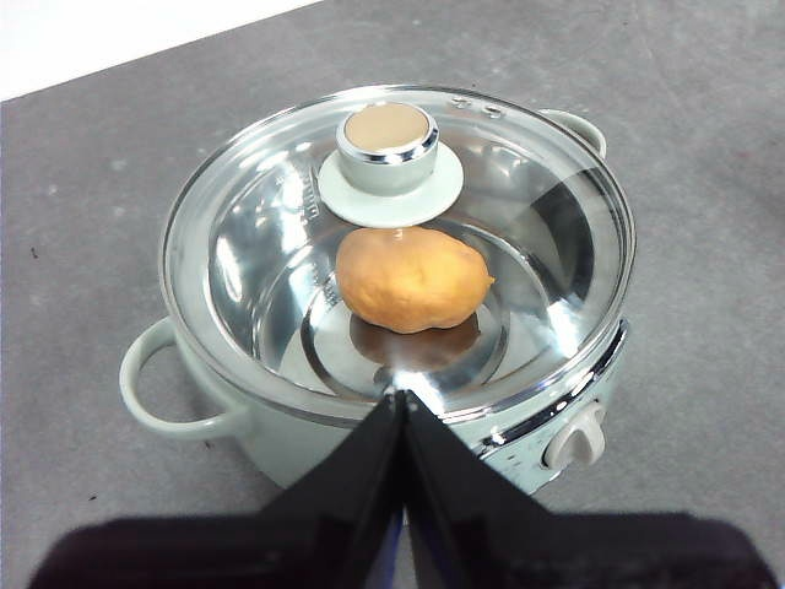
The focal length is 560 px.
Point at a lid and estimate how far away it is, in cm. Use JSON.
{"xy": [515, 234], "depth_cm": 36.8}
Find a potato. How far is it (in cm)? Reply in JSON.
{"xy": [411, 280], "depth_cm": 31.6}
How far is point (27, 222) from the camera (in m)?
0.51
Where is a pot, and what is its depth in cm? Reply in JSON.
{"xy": [294, 444], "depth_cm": 25.4}
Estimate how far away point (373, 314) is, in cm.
32.8
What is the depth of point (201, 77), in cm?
64.9
